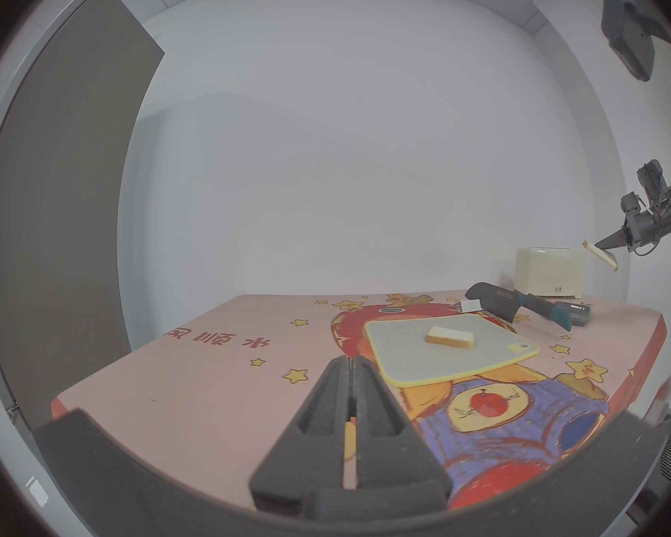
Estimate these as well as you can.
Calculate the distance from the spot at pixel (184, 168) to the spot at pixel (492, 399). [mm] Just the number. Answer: 1012
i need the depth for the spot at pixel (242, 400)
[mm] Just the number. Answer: 178
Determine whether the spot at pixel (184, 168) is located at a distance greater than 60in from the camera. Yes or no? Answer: No.
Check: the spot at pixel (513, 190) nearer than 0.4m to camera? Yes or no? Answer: No.
